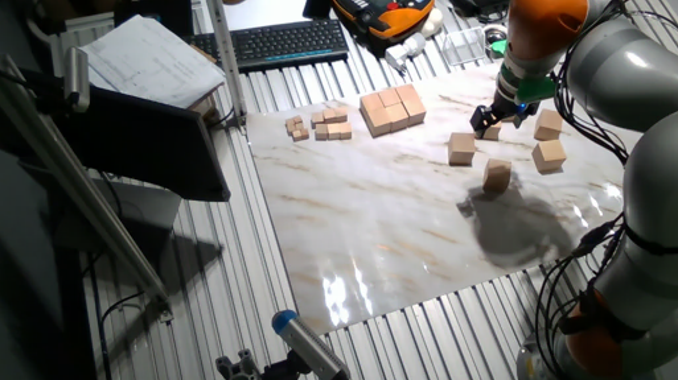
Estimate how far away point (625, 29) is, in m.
0.860
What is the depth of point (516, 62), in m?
1.084
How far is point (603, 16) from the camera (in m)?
0.995
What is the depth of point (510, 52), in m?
1.080
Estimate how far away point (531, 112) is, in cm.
130.0
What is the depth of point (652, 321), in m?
0.891
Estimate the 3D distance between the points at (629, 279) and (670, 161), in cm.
24.1
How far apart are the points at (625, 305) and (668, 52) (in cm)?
37.1
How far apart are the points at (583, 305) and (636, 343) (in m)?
0.096
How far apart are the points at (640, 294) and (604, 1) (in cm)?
48.2
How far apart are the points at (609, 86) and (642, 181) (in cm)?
16.9
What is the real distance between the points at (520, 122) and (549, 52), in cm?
31.3
